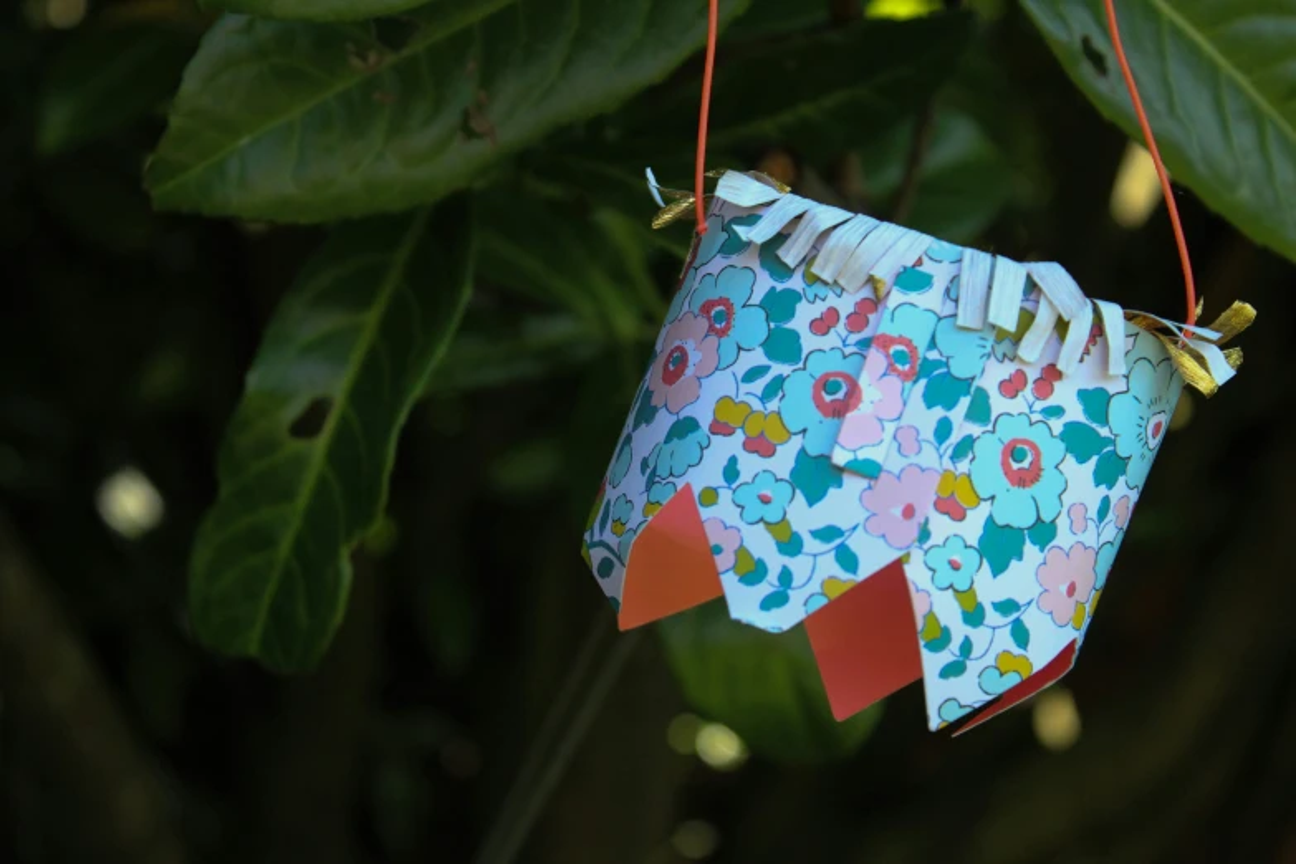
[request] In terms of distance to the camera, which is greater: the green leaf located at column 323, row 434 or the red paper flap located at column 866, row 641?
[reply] The green leaf.
